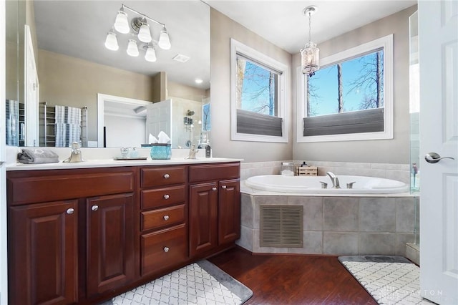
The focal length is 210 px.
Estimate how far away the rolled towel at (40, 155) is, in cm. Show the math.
Edge pixels: (17, 155), (58, 155)
True size ≈ 24.9 cm
Size in pixels = 58 - 17 = 41 px
Distance = focal length × true size / size in pixels = 210 × 24.9 / 41 = 127.5 cm
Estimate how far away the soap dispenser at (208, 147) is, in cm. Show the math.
Edge pixels: (207, 139), (208, 158)
True size ≈ 21.2 cm
Size in pixels = √((208 - 207)² + (158 - 139)²) = 19 px
Distance = focal length × true size / size in pixels = 210 × 21.2 / 19 = 234.3 cm
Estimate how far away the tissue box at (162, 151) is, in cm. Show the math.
Edge pixels: (150, 151), (171, 151)
True size ≈ 18.8 cm
Size in pixels = 171 - 150 = 21 px
Distance = focal length × true size / size in pixels = 210 × 18.8 / 21 = 188.0 cm
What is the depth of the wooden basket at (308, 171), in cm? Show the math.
Edge pixels: (297, 170), (317, 171)
True size ≈ 30.8 cm
Size in pixels = √((317 - 297)² + (171 - 170)²) = 20 px
Distance = focal length × true size / size in pixels = 210 × 30.8 / 20 = 323.4 cm
